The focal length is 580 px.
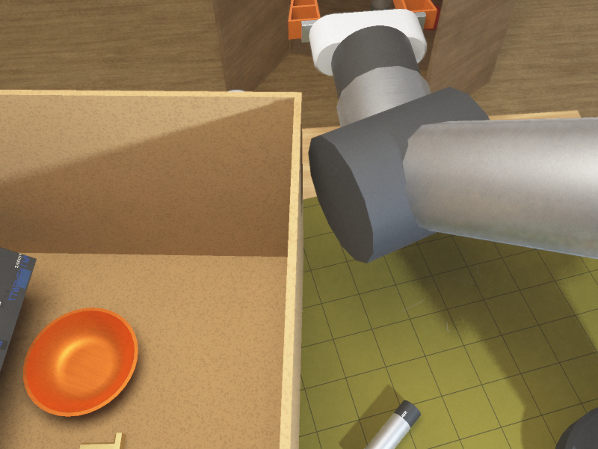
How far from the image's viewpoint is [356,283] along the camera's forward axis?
0.57m

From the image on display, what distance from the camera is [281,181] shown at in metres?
0.48

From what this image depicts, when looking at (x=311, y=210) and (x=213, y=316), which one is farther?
(x=311, y=210)

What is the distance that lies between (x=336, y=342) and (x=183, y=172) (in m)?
0.21

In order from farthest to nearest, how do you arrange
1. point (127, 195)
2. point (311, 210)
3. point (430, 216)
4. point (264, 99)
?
point (311, 210) → point (127, 195) → point (264, 99) → point (430, 216)

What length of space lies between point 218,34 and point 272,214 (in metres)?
1.08

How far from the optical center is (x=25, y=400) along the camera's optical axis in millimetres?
502

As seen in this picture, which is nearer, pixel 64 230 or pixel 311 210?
pixel 64 230

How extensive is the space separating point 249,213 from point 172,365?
0.15m

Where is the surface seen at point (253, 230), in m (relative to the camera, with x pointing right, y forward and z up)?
(-0.043, 0.542, -0.006)

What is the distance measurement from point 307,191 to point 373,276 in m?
0.12

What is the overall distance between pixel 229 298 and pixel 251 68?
1.23m

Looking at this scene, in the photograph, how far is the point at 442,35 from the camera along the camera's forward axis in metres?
1.38

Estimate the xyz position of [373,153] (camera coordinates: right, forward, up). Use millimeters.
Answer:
(46, 354, 43)

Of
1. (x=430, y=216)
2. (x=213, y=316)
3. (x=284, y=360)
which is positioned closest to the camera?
(x=284, y=360)

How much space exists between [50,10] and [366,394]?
1.95m

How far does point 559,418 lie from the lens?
491 millimetres

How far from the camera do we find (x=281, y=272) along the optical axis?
22.48 inches

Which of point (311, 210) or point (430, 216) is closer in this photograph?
point (430, 216)

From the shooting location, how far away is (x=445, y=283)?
56.5cm

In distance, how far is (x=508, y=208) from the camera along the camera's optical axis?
298mm

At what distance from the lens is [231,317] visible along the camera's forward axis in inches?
21.42

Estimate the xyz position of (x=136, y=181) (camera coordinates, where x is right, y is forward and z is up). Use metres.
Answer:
(-0.137, 0.484, 0.036)
